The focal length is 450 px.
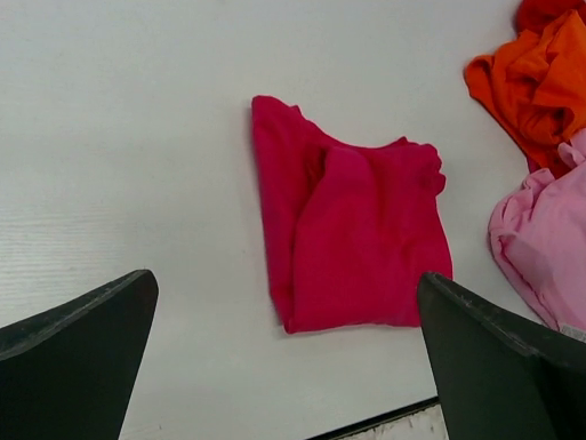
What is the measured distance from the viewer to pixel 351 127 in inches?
19.65

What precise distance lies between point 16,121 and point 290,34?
28.3 centimetres

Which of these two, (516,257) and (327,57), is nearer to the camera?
(327,57)

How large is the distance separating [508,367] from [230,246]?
328 mm

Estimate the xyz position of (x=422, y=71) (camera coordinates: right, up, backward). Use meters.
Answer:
(0.169, 0.194, -0.582)

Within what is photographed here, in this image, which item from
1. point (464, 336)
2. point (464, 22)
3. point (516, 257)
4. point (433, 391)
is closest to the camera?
point (464, 336)

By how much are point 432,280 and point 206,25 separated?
0.39 meters

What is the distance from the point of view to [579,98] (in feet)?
2.02

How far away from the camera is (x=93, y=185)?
1.159 ft

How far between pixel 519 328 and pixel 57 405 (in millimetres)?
97

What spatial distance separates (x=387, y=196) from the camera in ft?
1.50

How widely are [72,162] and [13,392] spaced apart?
309 mm

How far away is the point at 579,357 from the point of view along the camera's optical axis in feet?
0.25

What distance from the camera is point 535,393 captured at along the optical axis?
0.07 meters

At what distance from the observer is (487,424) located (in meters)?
0.09

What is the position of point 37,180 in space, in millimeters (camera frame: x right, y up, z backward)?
(-190, 30, -335)

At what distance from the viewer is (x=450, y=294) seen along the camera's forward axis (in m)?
0.12

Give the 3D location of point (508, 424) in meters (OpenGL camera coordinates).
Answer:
(0.042, -0.040, -0.085)

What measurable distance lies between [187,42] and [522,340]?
0.41 m

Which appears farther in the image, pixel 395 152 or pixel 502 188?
pixel 502 188

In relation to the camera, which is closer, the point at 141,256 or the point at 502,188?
the point at 141,256

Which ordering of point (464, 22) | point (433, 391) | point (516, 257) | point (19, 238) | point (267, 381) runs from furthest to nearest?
point (464, 22) > point (516, 257) > point (433, 391) > point (267, 381) > point (19, 238)

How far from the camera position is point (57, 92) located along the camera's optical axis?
356 mm
